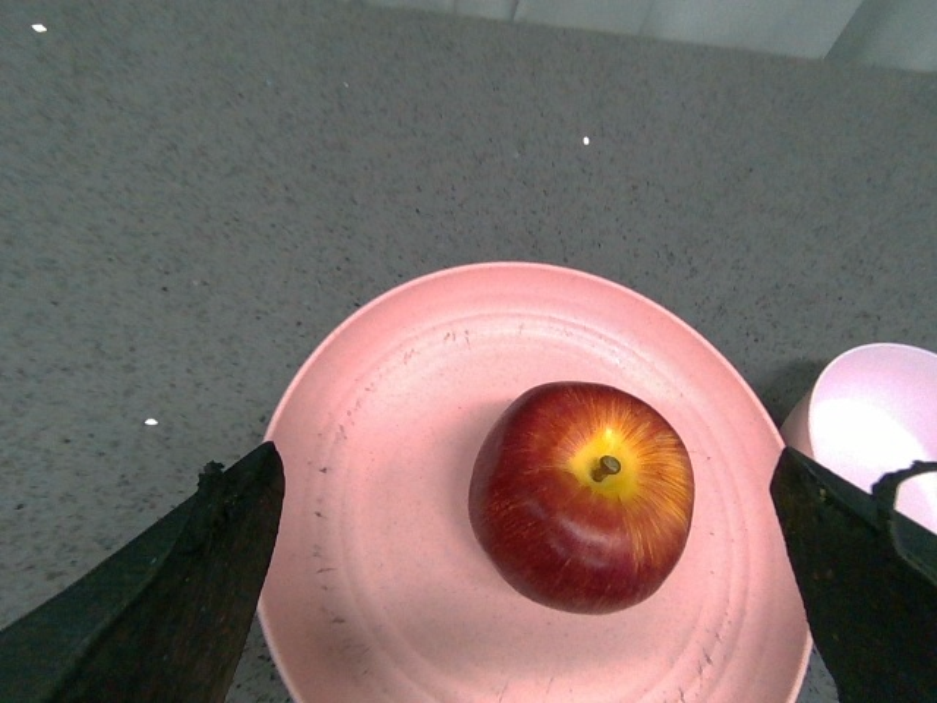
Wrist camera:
Operator: What are the camera-frame x, y, z coordinates of the apple, in cm? The axes are x right, y up, z backward.
Robot: (3.5, -4.1, -18.3)
